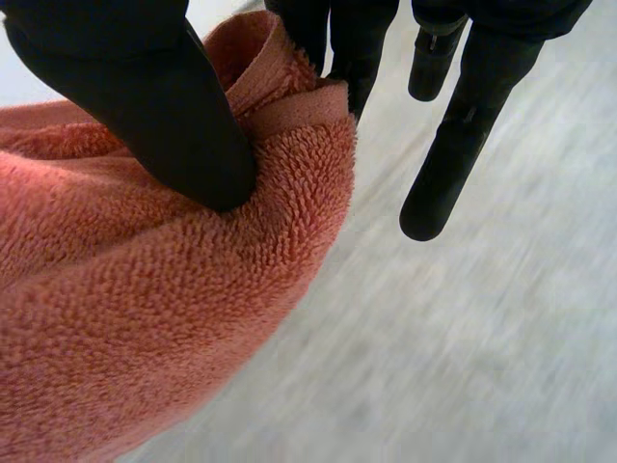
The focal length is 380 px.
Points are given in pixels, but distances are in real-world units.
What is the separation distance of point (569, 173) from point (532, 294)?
0.23 m

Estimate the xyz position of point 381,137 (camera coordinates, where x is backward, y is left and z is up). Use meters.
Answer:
(-0.716, -0.143, 0.171)

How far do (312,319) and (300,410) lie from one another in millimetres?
131

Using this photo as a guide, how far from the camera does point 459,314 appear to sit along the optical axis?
565 millimetres

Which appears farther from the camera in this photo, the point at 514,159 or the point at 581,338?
the point at 514,159

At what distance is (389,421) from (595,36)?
815 millimetres

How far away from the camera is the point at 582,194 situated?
61.2 centimetres

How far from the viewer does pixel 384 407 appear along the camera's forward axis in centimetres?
52.9

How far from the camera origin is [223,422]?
1.814 ft

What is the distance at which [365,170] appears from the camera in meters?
0.69

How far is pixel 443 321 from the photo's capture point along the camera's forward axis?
1.850 ft

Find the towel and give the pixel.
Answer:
(126, 319)

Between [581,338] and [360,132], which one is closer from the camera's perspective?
[581,338]

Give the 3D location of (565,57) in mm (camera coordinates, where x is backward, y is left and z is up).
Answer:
(-729, -504, 331)

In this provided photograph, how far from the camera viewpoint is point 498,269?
22.97 inches

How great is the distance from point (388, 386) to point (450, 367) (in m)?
0.09

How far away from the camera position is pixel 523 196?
2.052 feet
